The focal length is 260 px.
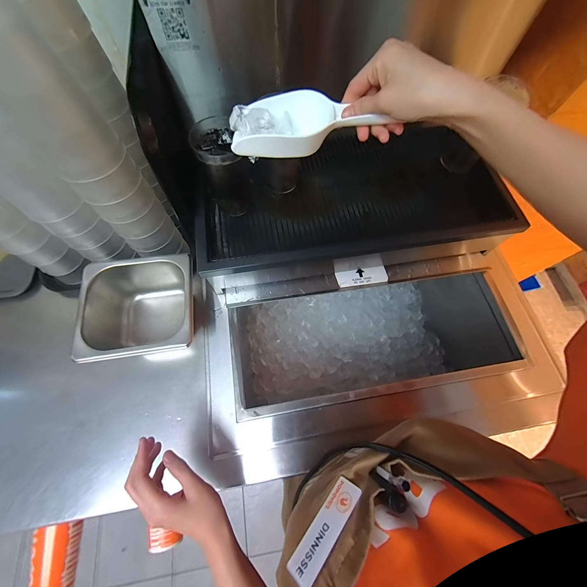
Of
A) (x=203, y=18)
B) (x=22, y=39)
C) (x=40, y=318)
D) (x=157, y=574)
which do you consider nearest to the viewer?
(x=22, y=39)

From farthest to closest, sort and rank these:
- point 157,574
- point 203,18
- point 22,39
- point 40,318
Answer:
point 157,574
point 40,318
point 203,18
point 22,39

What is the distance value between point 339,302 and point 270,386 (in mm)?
310

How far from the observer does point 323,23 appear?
18.34 inches

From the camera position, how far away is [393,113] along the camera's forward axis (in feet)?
0.838

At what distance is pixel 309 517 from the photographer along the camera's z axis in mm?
222

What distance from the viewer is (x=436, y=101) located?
0.755ft

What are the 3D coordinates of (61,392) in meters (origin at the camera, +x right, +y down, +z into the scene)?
(-0.401, 0.171, 0.449)

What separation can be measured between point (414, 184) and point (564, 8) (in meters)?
0.325

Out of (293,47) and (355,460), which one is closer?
(355,460)

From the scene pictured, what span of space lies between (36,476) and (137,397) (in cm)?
16.7

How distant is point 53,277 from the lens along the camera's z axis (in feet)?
1.665

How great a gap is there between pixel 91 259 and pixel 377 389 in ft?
1.811

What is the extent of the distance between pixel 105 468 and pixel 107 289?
0.283 metres

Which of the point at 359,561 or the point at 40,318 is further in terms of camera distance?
the point at 40,318

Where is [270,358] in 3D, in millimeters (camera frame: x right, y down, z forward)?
(-59, 166, 669)

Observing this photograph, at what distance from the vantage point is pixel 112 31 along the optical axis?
49.8 cm

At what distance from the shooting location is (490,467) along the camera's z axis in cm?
19.8

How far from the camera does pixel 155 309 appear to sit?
505 millimetres

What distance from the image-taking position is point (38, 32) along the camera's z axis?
237 mm

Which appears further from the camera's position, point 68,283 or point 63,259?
point 68,283

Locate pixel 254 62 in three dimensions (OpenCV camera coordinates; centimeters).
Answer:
(-7.2, -43.2, 48.6)

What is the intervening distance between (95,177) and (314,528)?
44.7 centimetres
